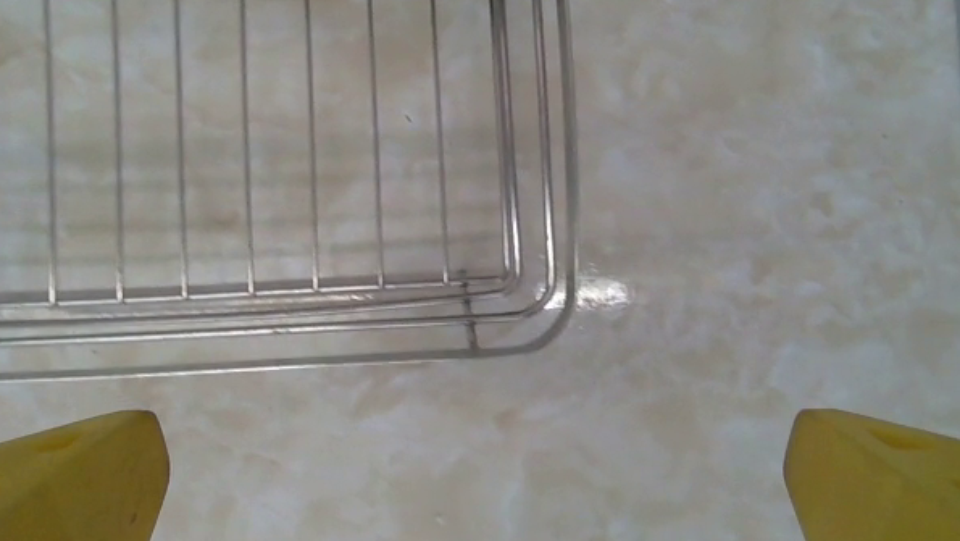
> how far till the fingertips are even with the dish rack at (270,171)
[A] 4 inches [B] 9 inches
[B] 9 inches
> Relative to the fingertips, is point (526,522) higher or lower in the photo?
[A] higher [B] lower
[B] lower
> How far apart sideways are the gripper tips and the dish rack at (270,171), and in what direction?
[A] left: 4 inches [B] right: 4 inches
[A] left: 4 inches
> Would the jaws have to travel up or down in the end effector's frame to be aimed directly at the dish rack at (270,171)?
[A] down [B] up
[A] down
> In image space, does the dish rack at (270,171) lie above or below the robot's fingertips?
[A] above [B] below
[A] above
